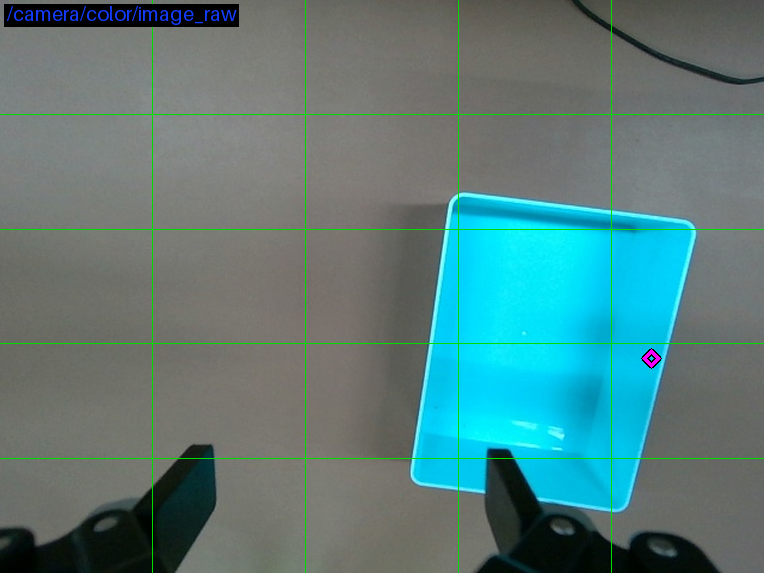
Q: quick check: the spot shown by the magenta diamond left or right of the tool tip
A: Right, I think.
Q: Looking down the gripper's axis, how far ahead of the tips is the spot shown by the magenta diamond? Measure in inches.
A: Around 11.3 in forward.
